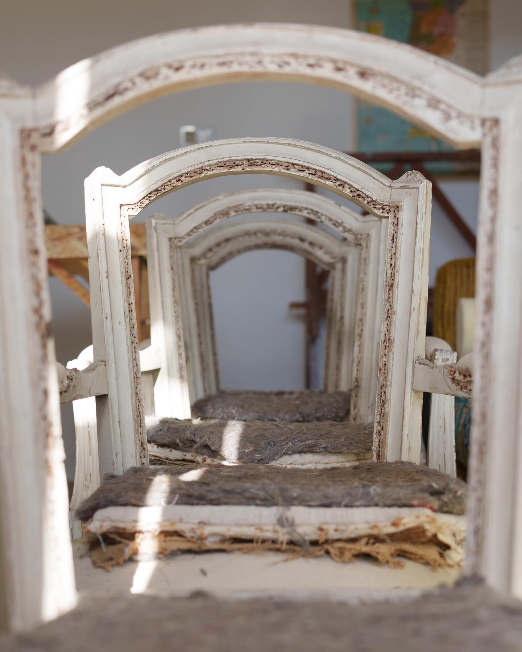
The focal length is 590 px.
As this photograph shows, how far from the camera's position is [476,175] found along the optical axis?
14.4 ft

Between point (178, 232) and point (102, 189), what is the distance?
2.41 feet

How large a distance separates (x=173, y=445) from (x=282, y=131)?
315 cm

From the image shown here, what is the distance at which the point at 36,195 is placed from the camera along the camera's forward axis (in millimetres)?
847

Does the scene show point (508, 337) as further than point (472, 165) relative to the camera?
No

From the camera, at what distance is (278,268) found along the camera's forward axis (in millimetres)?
4535

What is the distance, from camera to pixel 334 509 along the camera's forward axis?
1.15 metres

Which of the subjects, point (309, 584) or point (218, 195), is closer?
point (309, 584)

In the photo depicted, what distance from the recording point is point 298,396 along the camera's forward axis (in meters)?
2.73

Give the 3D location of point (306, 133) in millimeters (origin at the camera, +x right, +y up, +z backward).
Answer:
(334, 1424, -4340)

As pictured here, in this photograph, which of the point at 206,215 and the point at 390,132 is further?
the point at 390,132

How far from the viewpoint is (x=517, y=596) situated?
0.82m

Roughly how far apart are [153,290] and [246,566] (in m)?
1.27

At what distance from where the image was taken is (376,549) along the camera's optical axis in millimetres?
1125

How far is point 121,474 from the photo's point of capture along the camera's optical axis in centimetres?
146

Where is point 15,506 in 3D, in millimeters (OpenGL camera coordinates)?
(-347, -254, -827)

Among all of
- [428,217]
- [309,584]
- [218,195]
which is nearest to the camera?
[309,584]

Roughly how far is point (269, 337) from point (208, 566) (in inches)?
138

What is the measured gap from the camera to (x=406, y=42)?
424 centimetres

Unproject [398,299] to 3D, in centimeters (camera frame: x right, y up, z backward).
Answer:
(35, 7, -149)

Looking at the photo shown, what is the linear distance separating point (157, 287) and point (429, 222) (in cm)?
107

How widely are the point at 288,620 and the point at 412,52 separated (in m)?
0.80

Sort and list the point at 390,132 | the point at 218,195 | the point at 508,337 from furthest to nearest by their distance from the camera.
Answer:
the point at 390,132 > the point at 218,195 > the point at 508,337
